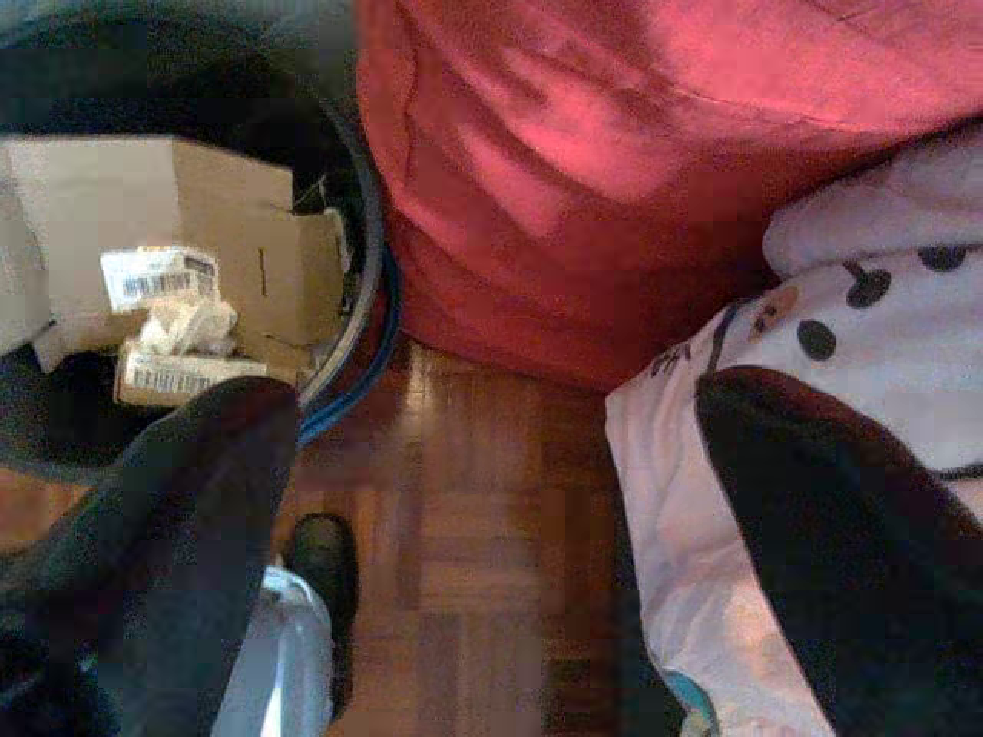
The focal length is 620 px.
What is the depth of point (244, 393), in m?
0.086
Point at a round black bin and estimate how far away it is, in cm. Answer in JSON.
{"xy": [192, 77], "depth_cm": 43.4}
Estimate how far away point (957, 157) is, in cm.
25.5
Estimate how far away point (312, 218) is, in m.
0.443
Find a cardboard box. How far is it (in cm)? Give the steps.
Pixel: (97, 195)
Endpoints: (40, 245), (337, 236)
Size in the image = sqrt((337 - 40)**2 + (245 - 236)**2) = 297 px
Actual size ~ 21.6 cm
Distance = focal length * actual size / size in the image = 620 * 21.6 / 297 = 45.1 cm
